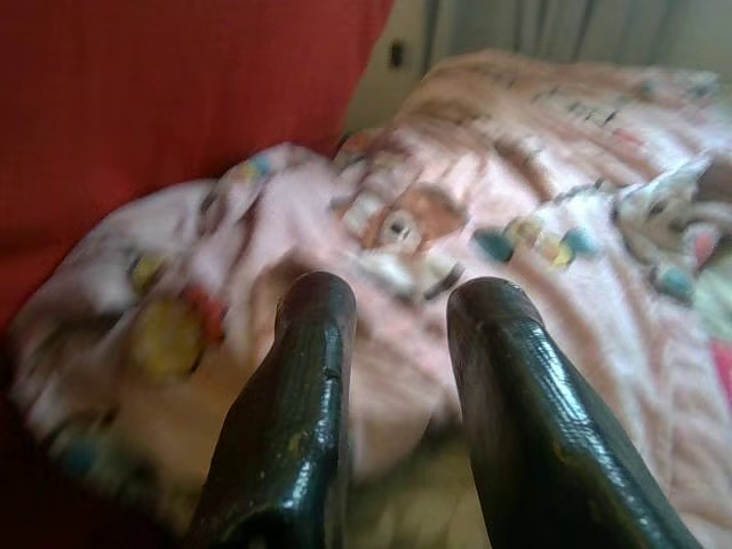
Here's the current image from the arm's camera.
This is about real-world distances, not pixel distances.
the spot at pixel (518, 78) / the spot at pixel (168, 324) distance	107.7 cm.
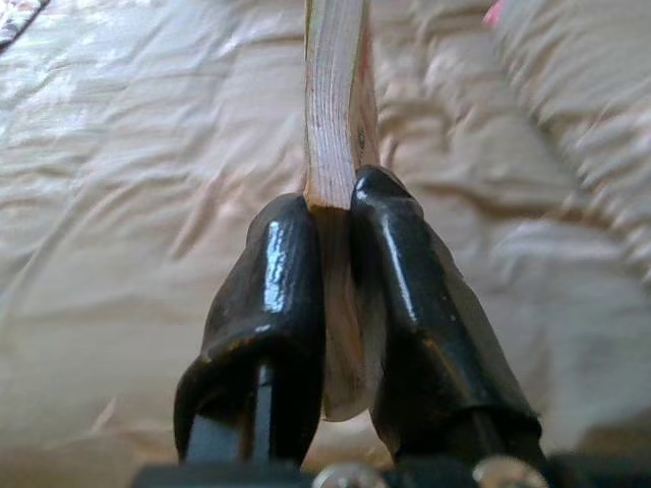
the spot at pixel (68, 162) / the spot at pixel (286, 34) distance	36.6 cm.
